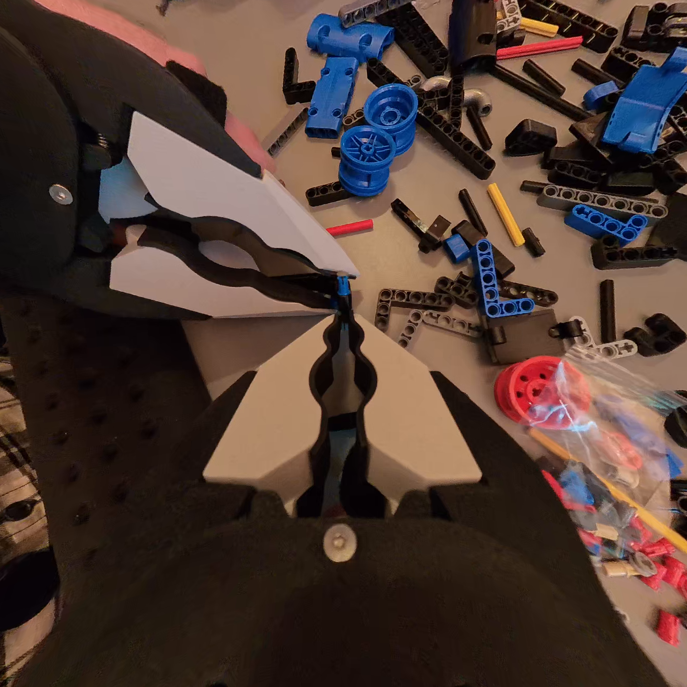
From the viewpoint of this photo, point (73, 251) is 4.3in away.
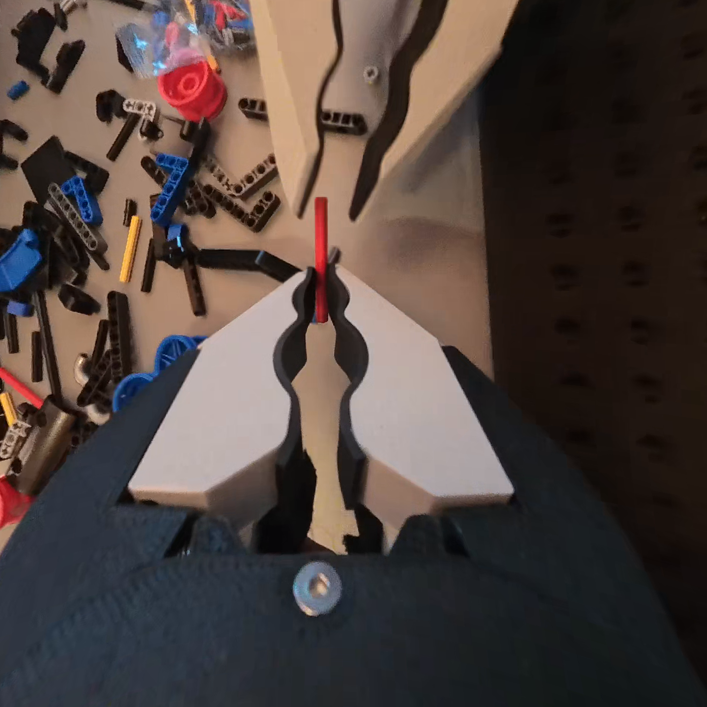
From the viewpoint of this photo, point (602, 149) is 6.2in away.
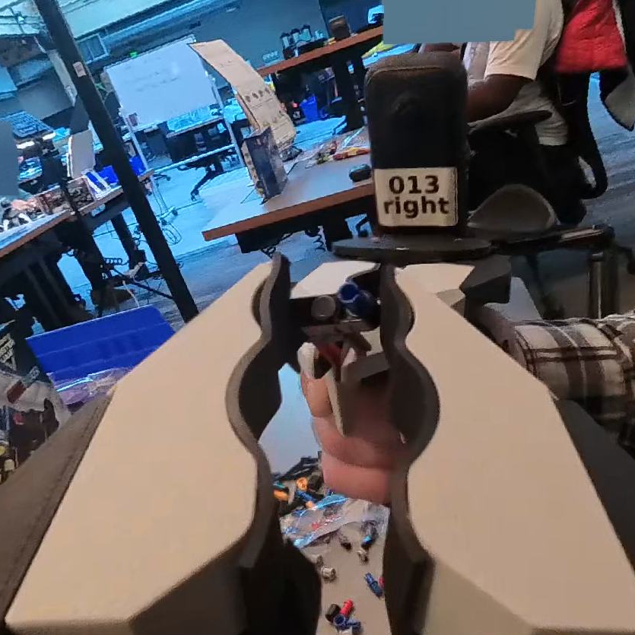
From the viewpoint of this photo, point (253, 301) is 4.6in away.
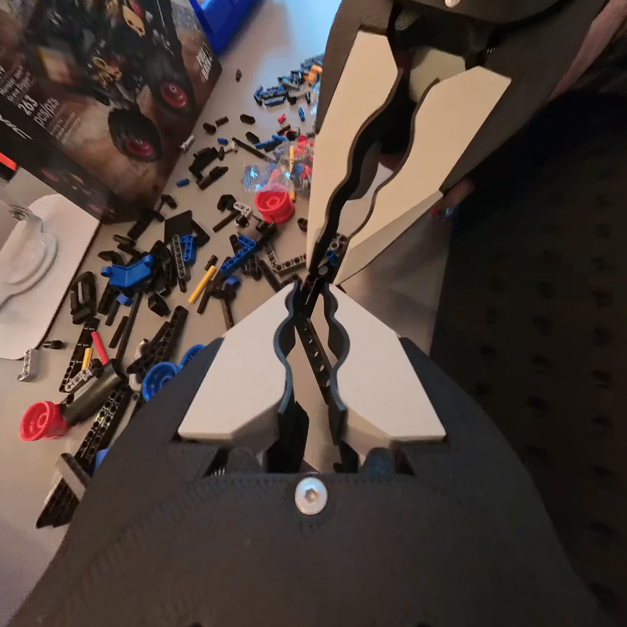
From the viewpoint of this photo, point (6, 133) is 8.4in away.
